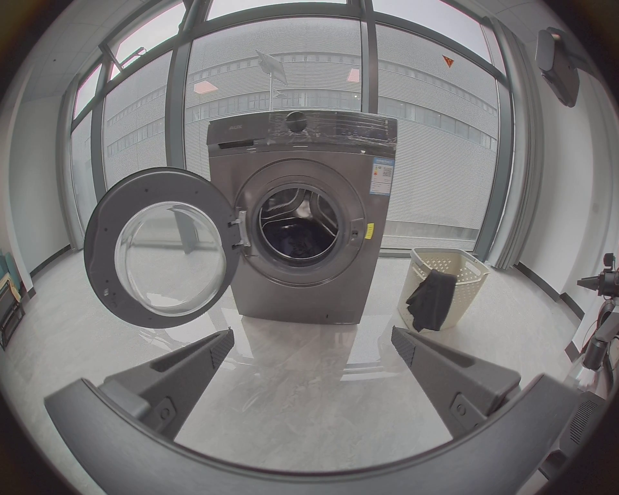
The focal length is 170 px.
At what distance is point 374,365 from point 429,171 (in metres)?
1.42

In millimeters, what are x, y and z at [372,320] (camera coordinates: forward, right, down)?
(774, 317, 370)

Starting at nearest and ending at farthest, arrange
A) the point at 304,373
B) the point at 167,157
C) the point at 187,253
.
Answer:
the point at 187,253, the point at 304,373, the point at 167,157

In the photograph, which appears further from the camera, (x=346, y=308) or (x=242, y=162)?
(x=346, y=308)

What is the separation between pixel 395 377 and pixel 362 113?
2.966ft

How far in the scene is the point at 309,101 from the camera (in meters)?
0.94

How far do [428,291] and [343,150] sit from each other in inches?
22.48

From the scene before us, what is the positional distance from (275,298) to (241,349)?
26.8cm

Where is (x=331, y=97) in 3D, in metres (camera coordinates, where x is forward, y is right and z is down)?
(0.921, 0.156, -1.045)

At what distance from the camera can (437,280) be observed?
1.692ft

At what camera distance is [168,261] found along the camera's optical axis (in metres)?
0.35

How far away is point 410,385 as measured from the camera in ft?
1.50

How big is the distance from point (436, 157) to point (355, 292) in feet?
4.27

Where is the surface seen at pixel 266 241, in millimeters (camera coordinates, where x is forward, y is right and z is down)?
(654, -170, -23)

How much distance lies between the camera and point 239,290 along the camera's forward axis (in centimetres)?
68.3

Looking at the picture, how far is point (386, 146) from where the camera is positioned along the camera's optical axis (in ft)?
1.34

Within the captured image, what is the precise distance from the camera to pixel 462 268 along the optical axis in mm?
710

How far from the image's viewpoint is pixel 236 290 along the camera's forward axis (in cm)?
68.7

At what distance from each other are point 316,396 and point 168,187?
76.6cm

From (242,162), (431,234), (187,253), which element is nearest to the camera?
(187,253)

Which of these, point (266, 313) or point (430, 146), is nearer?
point (266, 313)

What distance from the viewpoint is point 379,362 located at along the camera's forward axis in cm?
56.4

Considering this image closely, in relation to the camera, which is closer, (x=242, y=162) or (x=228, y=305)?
(x=242, y=162)
